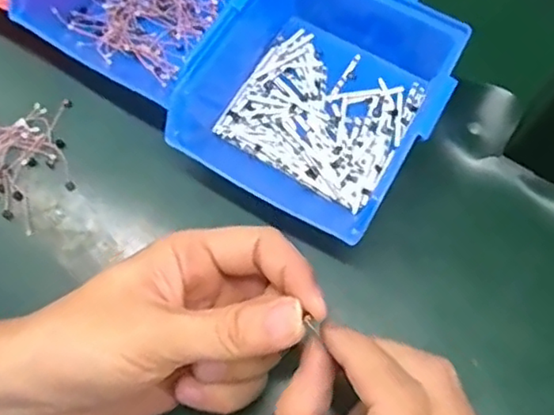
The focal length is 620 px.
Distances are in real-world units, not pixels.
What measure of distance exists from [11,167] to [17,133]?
0.022m

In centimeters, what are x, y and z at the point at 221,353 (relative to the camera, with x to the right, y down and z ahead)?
(-2.1, 5.6, 24.4)

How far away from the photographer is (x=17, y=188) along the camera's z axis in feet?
1.229

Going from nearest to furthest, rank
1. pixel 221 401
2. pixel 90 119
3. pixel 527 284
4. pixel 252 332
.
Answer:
pixel 252 332 → pixel 221 401 → pixel 527 284 → pixel 90 119

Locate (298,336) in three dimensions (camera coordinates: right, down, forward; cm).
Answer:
(0.9, 4.9, 23.9)

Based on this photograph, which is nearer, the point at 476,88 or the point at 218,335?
the point at 218,335

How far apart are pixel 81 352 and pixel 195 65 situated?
0.521 ft

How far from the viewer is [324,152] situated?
37.2 centimetres

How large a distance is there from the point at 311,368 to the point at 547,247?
0.624 ft

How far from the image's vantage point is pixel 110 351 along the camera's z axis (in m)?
0.242

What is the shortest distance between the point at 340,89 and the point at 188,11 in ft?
0.366

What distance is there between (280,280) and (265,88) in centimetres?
17.2

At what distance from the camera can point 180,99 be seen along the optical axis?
334 millimetres

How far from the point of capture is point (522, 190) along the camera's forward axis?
0.364m

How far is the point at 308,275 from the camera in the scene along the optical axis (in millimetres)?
244

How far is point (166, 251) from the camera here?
269mm

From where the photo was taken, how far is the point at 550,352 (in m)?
0.340

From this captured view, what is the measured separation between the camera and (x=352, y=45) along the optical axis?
1.304 ft

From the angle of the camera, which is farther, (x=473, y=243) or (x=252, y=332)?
(x=473, y=243)

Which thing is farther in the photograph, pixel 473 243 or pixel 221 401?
pixel 473 243

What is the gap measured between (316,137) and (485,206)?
111mm

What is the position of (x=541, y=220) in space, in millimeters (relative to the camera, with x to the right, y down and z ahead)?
(158, 7, 358)

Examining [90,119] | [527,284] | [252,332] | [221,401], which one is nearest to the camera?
[252,332]
